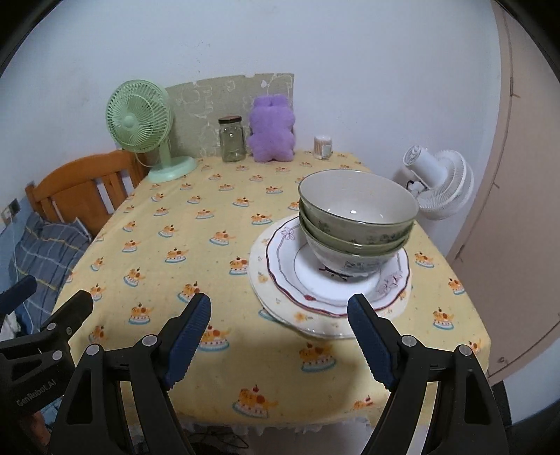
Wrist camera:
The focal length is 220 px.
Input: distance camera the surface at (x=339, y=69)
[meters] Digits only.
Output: 0.528
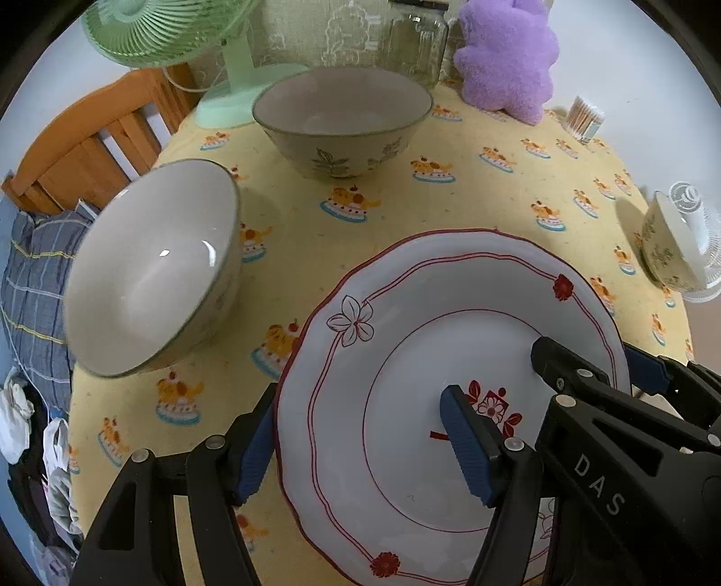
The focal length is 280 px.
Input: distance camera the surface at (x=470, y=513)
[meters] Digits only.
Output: 0.103
